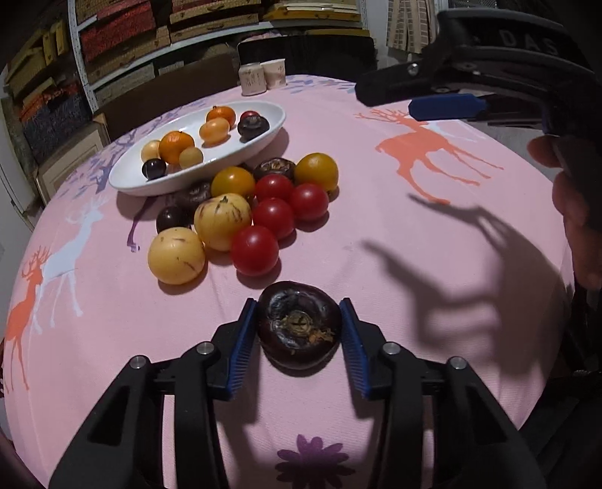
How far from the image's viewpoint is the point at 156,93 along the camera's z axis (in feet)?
3.013

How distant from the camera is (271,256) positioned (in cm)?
13.7

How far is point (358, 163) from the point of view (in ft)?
0.748

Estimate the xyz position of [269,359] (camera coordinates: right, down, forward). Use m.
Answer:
(-0.014, 0.058, 0.111)

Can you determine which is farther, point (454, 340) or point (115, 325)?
point (115, 325)

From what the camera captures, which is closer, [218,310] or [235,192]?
[218,310]

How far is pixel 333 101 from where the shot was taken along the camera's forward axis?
385 mm

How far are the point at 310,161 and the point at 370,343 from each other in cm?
14.4

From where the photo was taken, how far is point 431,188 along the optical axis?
0.192m

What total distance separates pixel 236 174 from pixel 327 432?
0.183 meters

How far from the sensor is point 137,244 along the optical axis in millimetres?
183

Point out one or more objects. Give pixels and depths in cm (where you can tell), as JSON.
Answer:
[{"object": "white oval plate", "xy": [132, 181]}, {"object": "dark purple mangosteen", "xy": [299, 331], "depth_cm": 10.4}]

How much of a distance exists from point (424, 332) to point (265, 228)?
0.114 metres

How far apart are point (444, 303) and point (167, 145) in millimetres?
309

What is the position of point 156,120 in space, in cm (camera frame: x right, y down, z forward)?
(-40.8, -36.7, 50.3)

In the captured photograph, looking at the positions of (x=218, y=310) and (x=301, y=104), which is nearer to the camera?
(x=218, y=310)

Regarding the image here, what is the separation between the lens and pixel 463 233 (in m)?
0.153

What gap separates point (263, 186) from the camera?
173mm
